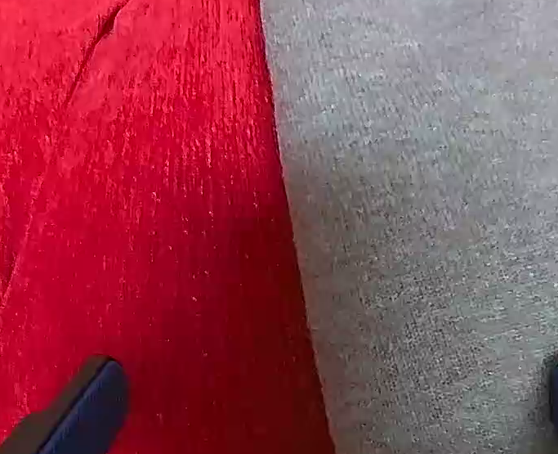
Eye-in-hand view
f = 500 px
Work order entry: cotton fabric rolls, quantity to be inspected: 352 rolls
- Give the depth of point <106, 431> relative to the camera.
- 0.104 m or so.
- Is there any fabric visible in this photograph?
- Yes, there is.
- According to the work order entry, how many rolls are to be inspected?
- The work order entry states that 352 rolls are to be inspected.
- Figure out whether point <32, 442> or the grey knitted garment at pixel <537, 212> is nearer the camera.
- Closer: point <32, 442>
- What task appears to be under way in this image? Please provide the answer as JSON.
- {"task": "possibly handling or approaching fabric with a gripper", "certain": false}
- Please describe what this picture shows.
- The picture shows a close view of a red, ribbed, velvety fabric beside a grey, finely textured fabric, with dark gripper tips partly visible at the lower left and right edges.
